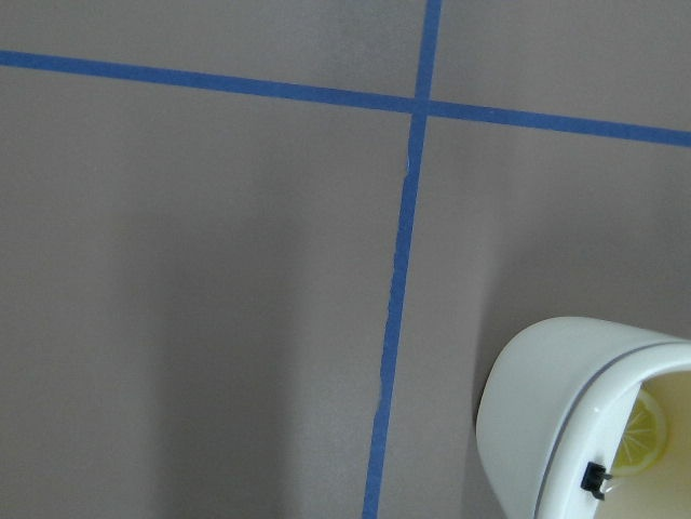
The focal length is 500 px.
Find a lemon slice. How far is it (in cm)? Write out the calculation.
Pixel: (644, 440)
Endpoints: (631, 474), (657, 403)
Span in pixels = √((657 - 631)² + (474 - 403)²) = 76 px
Actual span ≈ 4.8 cm
Depth = focal length · actual span / span in pixels = 500 · 4.8 / 76 = 31.6 cm
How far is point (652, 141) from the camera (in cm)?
33.1
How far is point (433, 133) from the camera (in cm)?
33.0
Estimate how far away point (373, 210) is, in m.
0.331
